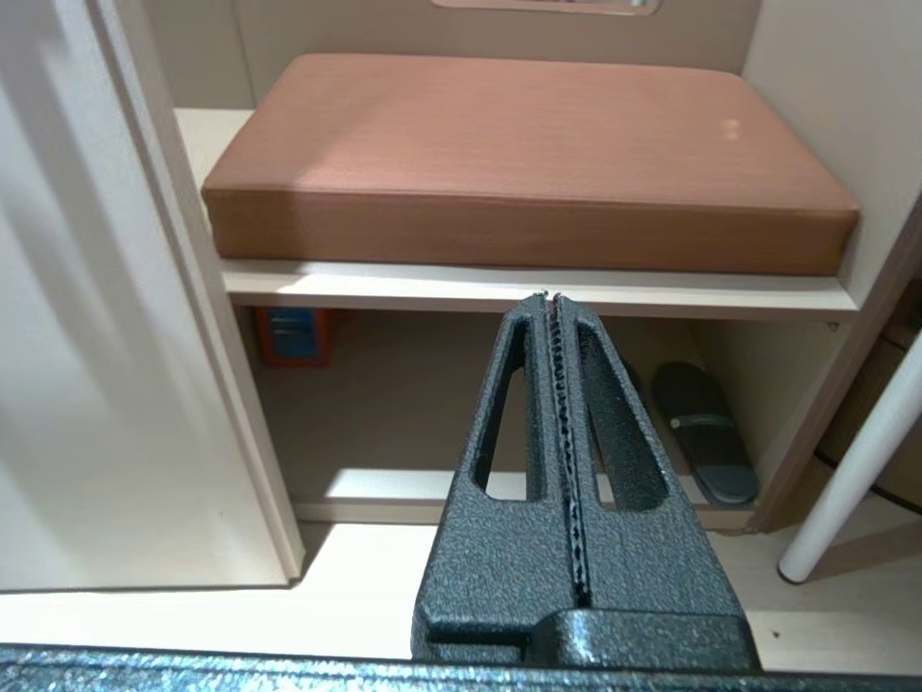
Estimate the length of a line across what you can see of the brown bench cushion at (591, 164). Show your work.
Real size ≈ 64.4 cm
Endpoints: (224, 154), (827, 171)
Apparent size = √((827 − 224)² + (171 − 154)²) = 603 px
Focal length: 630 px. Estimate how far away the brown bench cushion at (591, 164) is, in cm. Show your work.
Depth = focal length × real size ÷ apparent size = 630 × 64.4 ÷ 603 = 67.3 cm
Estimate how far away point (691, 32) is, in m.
0.91
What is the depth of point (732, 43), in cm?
91.9
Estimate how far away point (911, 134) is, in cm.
55.7
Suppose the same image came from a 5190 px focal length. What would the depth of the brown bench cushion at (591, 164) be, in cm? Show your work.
Depth = focal length × real size ÷ apparent size = 5190 × 64.4 ÷ 603 = 554.3 cm
